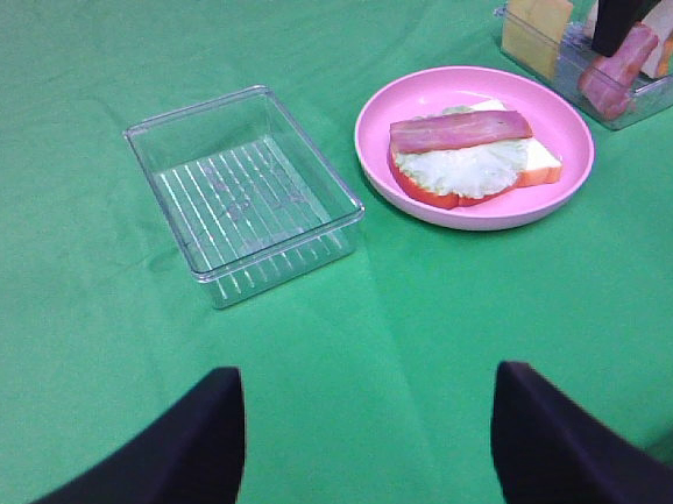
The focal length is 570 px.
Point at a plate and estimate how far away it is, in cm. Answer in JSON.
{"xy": [420, 93], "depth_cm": 57.5}
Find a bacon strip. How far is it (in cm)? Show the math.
Location: (457, 130)
Edge pixels: (390, 138), (528, 122)
Span in pixels = sqrt((528 - 390)**2 + (138 - 122)**2) = 139 px
True span ~ 12.6 cm
Distance = focal length * true span / span in pixels = 570 * 12.6 / 139 = 51.7 cm
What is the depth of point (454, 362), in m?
0.401
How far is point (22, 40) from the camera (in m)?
0.676
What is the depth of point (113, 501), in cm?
7.1
